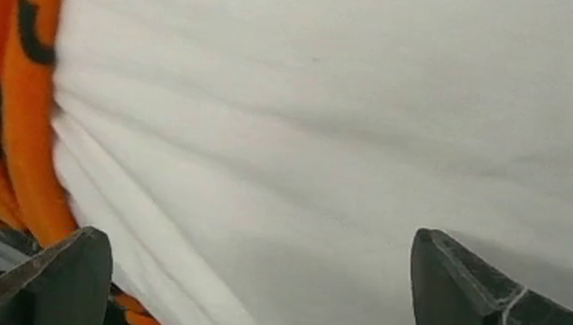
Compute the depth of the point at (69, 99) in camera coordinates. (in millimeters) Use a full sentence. From where the picture was taken, the point at (69, 99) is about 252 mm away.
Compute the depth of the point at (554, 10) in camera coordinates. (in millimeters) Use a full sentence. From where the picture was taken, the point at (554, 10) is about 138 mm away.
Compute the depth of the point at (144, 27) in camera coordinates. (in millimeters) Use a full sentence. From where the picture was taken, the point at (144, 27) is about 211 mm away.
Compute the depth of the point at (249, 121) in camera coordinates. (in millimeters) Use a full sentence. From where the picture was taken, the point at (249, 121) is about 187 mm away.
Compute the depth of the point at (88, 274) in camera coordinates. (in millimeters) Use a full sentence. From where the picture was taken, the point at (88, 274) is about 130 mm away.
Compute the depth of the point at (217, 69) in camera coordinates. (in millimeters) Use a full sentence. From where the picture was taken, the point at (217, 69) is about 193 mm away.
